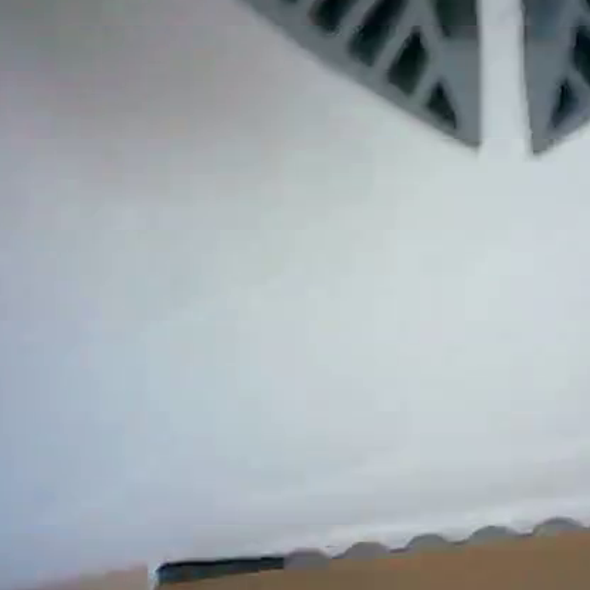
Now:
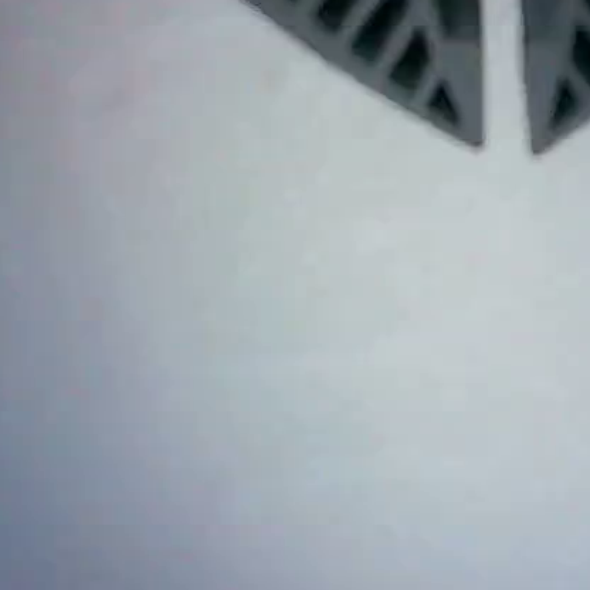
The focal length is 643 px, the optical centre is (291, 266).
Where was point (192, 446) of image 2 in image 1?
[116, 520]
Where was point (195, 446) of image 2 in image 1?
[118, 520]
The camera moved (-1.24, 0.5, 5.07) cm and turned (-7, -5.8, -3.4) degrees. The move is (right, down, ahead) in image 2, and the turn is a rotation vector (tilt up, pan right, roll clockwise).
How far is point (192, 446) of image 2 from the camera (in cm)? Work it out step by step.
Same point in image 1: (116, 520)
Lens distortion: small
With the camera's turn undone = (116, 520) rotated by (7, 5.8, 3.4) degrees = (178, 420)
Disparity in y = 420 - 446 = -26 px
Pixels from centre = 420 - 266 = 154 px
Depth = (focal length * move down - pixels from centre * move ahead) / disparity = (643 * 0.5 - 154 * 5.07) / (-26) = (321.5 - 780.78) / (-26) = -459.28 / (-26) = 17.7 cm
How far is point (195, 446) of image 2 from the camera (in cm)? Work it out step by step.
Same point in image 1: (118, 520)
Lens distortion: small
With the camera's turn undone = (118, 520) rotated by (7, 5.8, 3.4) degrees = (180, 420)
Disparity in y = 420 - 446 = -26 px
Pixels from centre = 420 - 266 = 154 px
Depth = (focal length * move down - pixels from centre * move ahead) / disparity = (643 * 0.5 - 154 * 5.07) / (-26) = (321.5 - 780.78) / (-26) = -459.28 / (-26) = 17.7 cm
